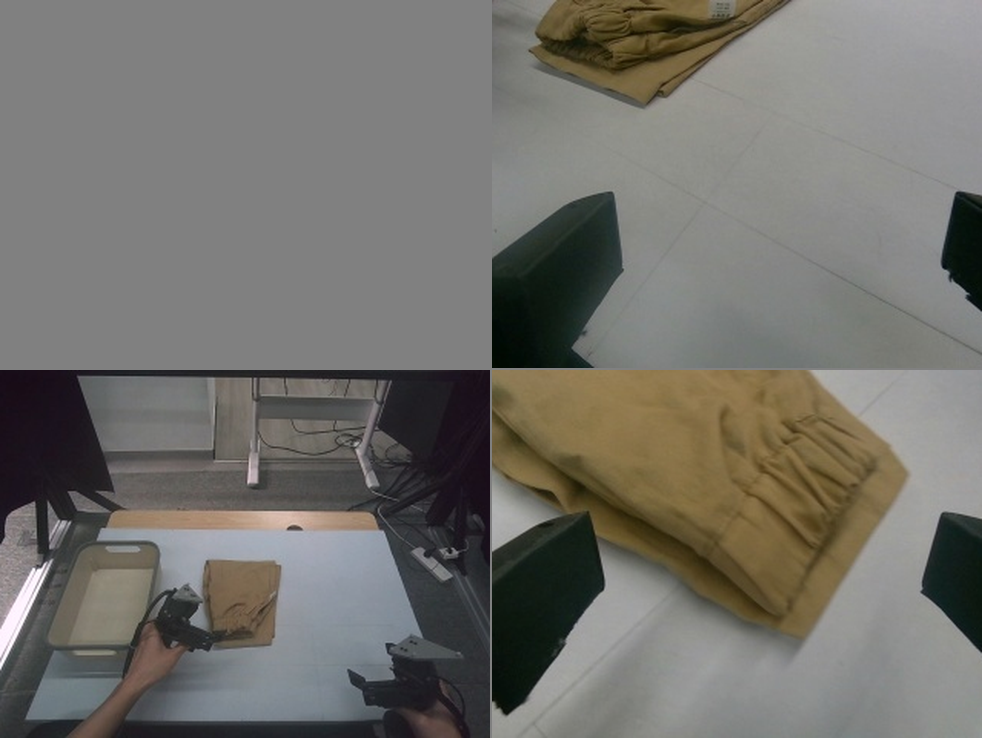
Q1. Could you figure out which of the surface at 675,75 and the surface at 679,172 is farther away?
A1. The surface at 675,75.

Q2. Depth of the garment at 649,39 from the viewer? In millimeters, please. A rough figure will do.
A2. 273 mm.

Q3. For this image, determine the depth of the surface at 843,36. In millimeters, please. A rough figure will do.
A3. 301 mm.

